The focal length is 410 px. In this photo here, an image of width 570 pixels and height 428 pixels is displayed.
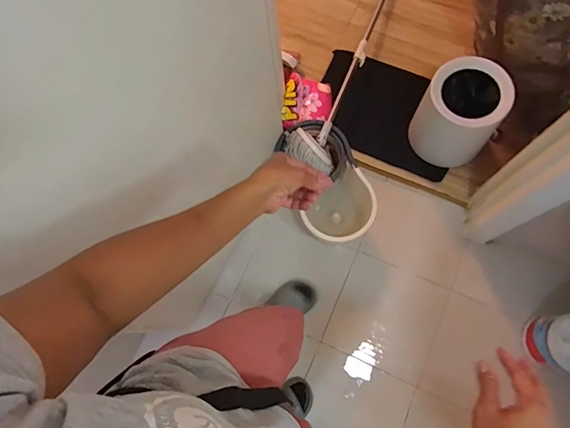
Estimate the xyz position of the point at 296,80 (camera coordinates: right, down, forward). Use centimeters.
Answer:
(3.5, -41.3, 126.0)

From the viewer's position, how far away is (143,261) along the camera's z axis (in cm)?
37.6

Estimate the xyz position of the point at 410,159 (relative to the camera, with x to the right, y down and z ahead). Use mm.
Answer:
(401, -175, 1301)

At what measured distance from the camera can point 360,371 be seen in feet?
3.860

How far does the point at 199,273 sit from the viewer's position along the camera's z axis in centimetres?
122.9

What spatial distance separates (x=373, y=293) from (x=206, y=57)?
86.6cm

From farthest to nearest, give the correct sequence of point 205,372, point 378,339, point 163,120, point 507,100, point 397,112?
point 397,112, point 378,339, point 507,100, point 163,120, point 205,372

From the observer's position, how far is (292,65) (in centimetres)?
130.1

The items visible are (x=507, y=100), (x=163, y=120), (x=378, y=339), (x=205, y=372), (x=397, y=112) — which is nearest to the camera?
(x=205, y=372)

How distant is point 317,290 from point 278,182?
84.4 cm

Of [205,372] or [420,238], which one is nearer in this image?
[205,372]

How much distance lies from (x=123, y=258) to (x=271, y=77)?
0.764 m

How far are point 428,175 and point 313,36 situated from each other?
64.7 cm

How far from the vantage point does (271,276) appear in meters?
1.293

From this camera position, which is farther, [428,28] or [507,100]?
[428,28]

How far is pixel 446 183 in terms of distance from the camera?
127.4 cm

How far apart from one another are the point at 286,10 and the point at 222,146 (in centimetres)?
78.8

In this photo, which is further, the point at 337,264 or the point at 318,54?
the point at 318,54

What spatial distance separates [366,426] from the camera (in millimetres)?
1135

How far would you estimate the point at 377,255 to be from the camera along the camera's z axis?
1272 millimetres

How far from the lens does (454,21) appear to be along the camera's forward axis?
4.855ft

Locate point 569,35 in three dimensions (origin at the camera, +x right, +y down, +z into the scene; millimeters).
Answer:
(687, -431, 980)

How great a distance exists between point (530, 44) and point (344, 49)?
573 millimetres
